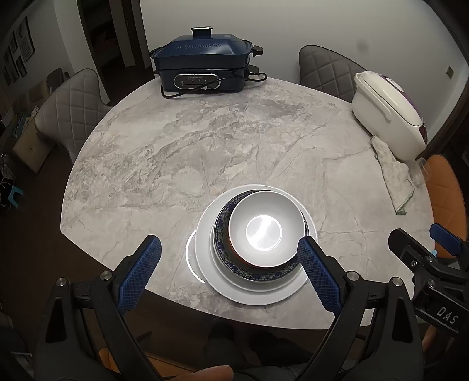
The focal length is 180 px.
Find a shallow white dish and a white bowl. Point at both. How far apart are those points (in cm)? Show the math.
Shallow white dish: pixel (204, 257), depth ≈ 28.6 cm
White bowl: pixel (266, 225), depth ≈ 27.9 cm
Gap in the image plane ≈ 11.3 cm
Depth gap = 28.6 − 27.9 = 0.7 cm
Distance = √(gap in the image plane² + depth gap²) = √(11.3² + 0.7²) = 11.3 cm
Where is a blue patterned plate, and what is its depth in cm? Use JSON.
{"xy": [222, 243], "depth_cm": 25.3}
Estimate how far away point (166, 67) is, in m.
0.454
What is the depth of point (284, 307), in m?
0.262
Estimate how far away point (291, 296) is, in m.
0.270
